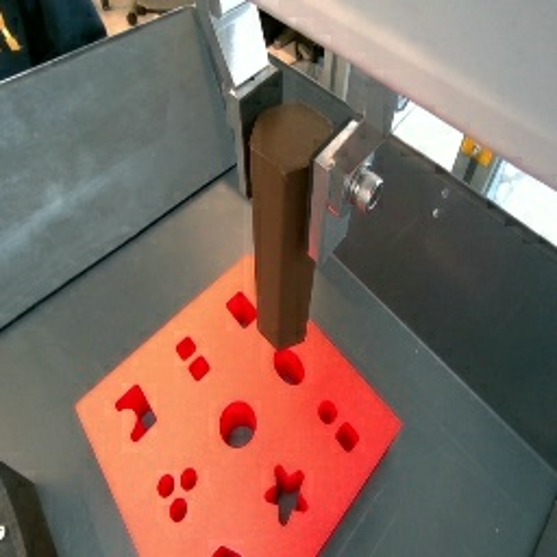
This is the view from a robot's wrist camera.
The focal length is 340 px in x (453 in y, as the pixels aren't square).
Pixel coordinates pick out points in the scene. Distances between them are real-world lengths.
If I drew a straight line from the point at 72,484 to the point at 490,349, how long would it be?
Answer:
45.2 cm
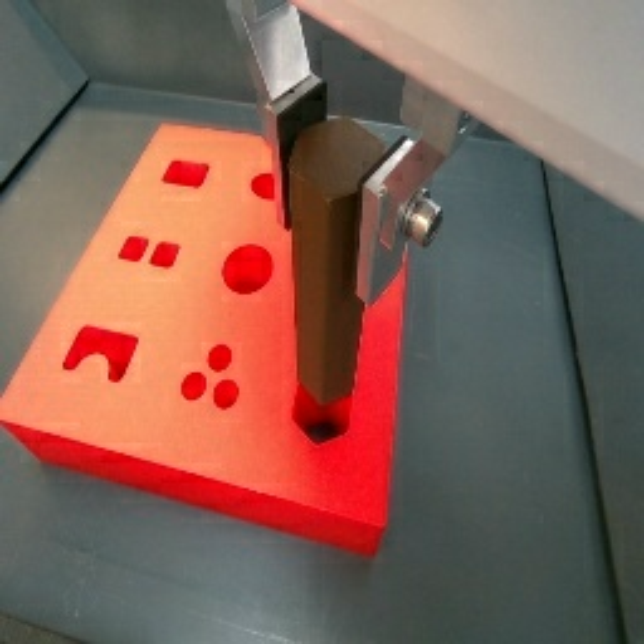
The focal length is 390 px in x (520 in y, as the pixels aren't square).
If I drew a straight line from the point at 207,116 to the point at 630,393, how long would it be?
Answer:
43.7 cm
